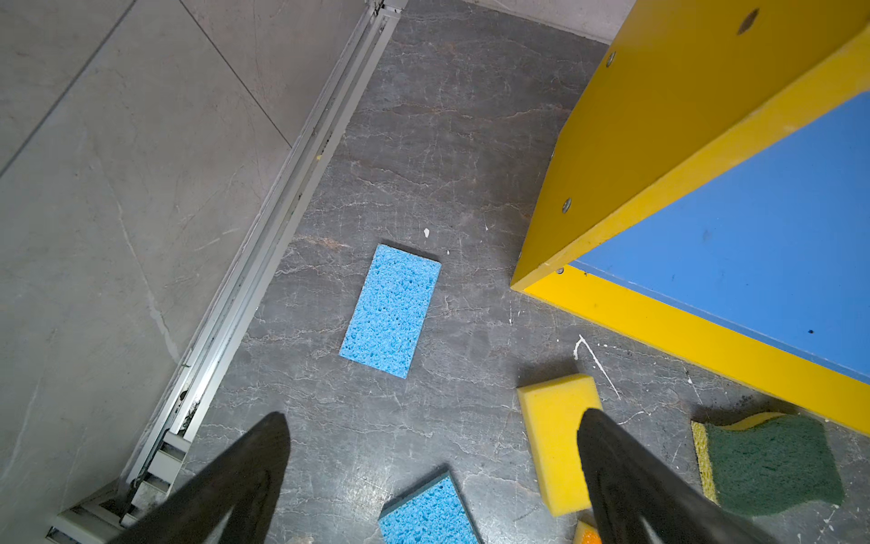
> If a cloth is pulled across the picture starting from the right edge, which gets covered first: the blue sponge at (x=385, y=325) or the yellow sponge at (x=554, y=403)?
The yellow sponge
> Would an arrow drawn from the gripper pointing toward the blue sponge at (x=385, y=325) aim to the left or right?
Left
